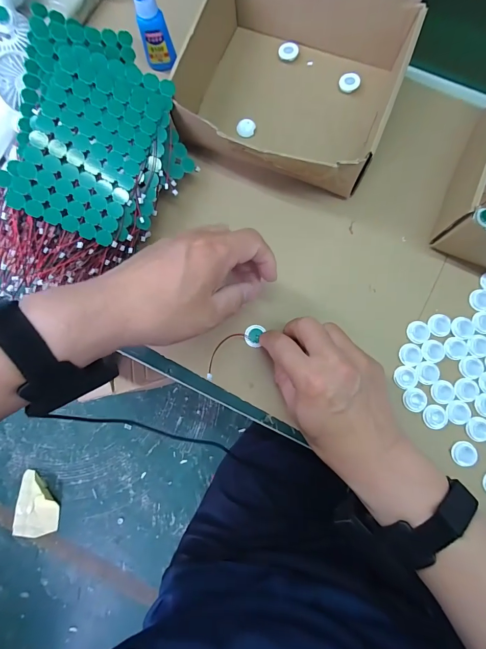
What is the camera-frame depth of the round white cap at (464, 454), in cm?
31.4
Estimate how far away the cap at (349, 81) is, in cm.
37.5
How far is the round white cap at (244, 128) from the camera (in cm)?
37.4
